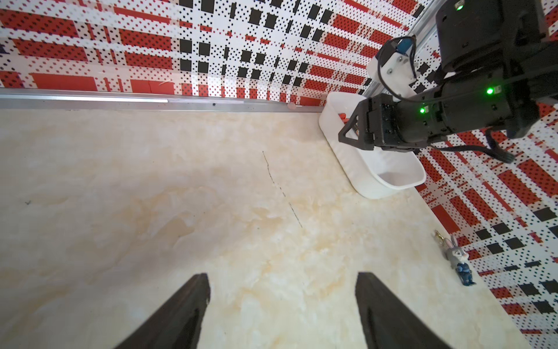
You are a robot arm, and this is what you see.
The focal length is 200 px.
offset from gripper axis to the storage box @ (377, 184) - right 178 mm, down 96 mm
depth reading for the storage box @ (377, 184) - 366 mm
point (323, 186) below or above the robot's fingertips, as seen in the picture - above
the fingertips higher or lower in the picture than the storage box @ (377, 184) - lower
